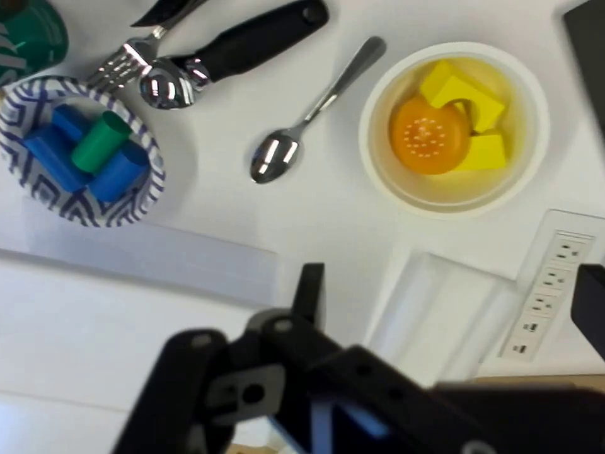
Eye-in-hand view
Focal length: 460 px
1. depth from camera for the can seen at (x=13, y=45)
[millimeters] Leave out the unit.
343
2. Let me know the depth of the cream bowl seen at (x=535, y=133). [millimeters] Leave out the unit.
401
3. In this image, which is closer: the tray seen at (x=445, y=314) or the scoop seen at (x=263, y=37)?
scoop
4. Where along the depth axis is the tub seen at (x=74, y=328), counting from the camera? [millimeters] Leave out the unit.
436
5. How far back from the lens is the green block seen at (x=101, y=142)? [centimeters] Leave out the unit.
42.7
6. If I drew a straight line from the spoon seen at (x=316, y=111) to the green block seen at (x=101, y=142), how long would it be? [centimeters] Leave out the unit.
20.0
